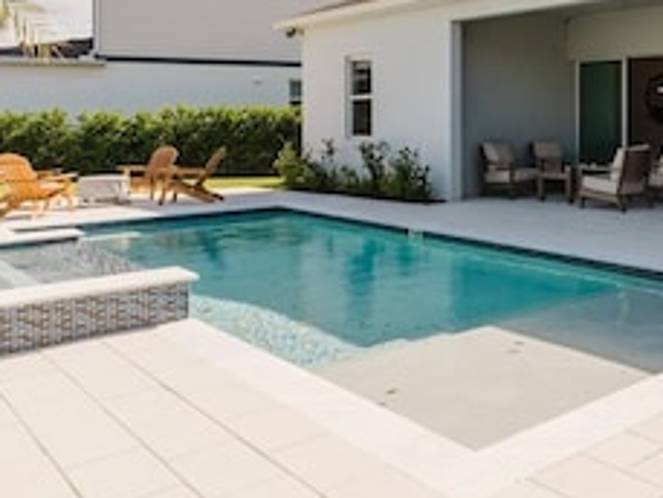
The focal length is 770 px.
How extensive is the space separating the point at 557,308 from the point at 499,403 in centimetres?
233

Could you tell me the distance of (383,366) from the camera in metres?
5.95

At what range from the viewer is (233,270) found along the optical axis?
32.9 feet

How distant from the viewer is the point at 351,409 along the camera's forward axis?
4.42 meters

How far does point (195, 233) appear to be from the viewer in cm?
1297

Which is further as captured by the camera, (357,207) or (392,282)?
(357,207)

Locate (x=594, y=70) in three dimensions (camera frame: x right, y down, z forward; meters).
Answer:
(5.33, -3.60, 14.82)

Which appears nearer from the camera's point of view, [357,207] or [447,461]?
[447,461]

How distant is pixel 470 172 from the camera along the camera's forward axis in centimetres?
1370

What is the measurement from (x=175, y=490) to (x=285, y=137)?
17.1m

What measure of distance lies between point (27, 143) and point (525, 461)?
58.5ft

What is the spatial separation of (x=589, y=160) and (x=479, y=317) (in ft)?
30.7

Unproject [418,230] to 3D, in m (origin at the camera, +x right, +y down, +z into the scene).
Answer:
(1.26, -0.28, 11.05)

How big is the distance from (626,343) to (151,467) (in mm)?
3546

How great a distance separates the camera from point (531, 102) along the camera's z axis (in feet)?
47.4

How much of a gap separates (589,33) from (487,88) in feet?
8.85

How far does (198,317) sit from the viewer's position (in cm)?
786

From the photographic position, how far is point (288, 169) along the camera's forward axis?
56.8ft

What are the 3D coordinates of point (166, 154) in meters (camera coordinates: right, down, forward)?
(-2.88, -1.87, 15.63)

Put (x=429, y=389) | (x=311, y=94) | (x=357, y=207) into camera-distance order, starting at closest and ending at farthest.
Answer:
1. (x=429, y=389)
2. (x=357, y=207)
3. (x=311, y=94)

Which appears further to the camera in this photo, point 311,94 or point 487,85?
point 311,94

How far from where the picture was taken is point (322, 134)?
16.8 metres

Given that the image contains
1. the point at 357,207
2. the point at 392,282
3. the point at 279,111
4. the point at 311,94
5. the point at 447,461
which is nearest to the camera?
the point at 447,461
